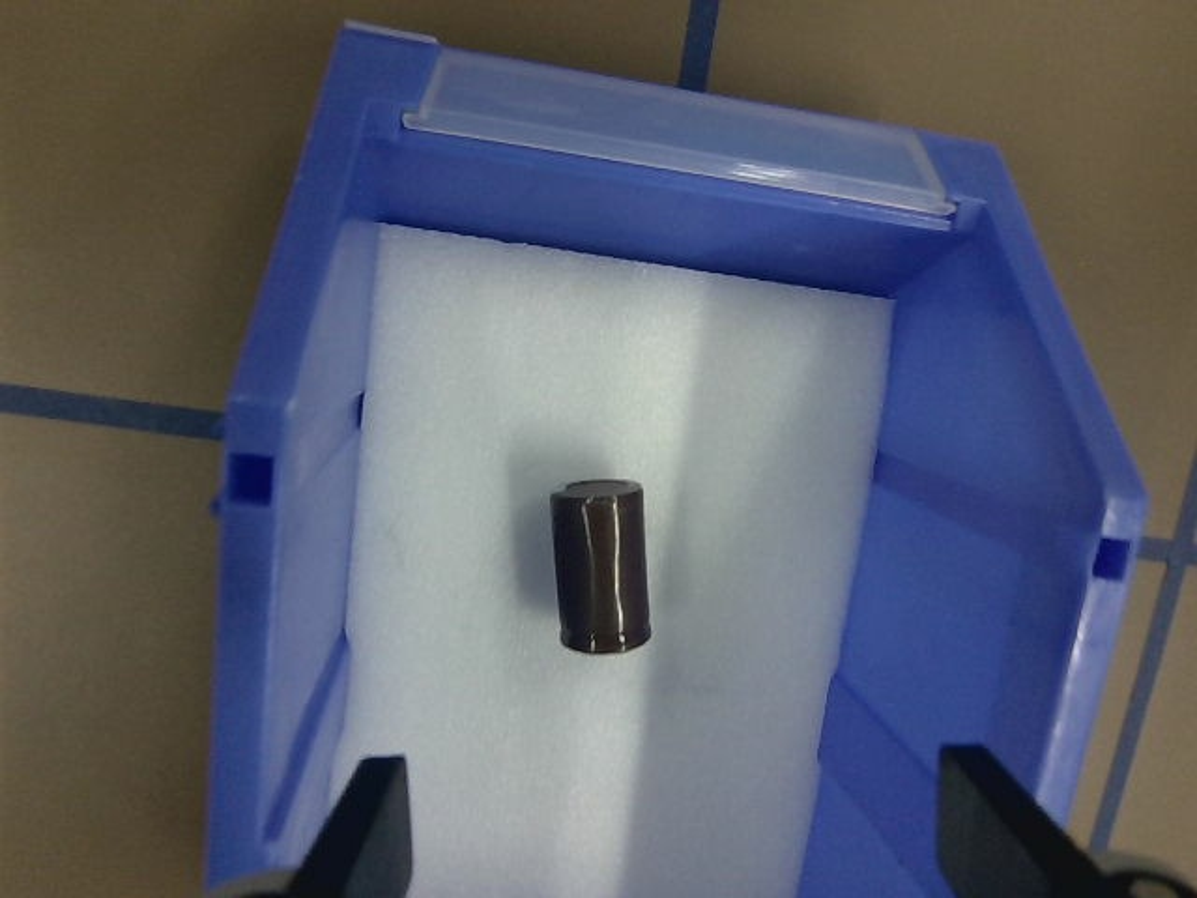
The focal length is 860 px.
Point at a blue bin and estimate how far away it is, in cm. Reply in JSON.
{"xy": [971, 468], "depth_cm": 25.9}
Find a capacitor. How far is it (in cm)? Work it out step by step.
Position in the image: (599, 564)
Endpoints: (595, 481), (607, 653)
Span in pixels = √((607 − 595)² + (653 − 481)²) = 172 px
Real span ≈ 5.5 cm
Distance = focal length × real span / span in pixels = 860 × 5.5 / 172 = 27.5 cm
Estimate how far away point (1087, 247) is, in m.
0.330
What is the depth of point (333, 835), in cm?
11.9
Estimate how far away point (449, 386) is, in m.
0.287
